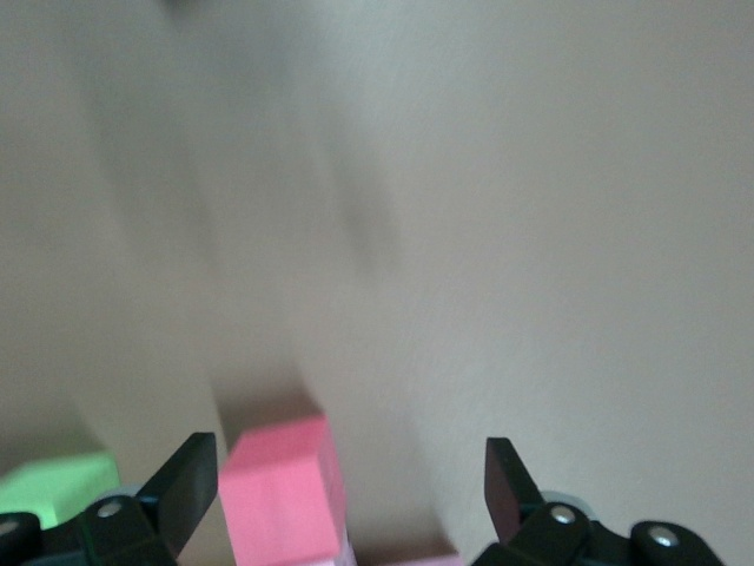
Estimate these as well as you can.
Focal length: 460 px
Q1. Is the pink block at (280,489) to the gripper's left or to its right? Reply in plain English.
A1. Aligning the TCP with the pink block at (280,489) requires a shift to the left.

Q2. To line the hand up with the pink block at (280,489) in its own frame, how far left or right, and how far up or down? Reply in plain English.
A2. The alignment correction needed for the pink block at (280,489) in the gripper's frame is 4.4 centimetres to the left and 5.5 centimetres down.

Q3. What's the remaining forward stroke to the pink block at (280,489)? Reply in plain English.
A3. Projected onto the approach axis, the distance from the fingertips to the pink block at (280,489) comes to 8.0 centimetres.

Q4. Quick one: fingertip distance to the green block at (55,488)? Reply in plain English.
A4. The distance from the fingertips to the green block at (55,488) is 22.0 centimetres.

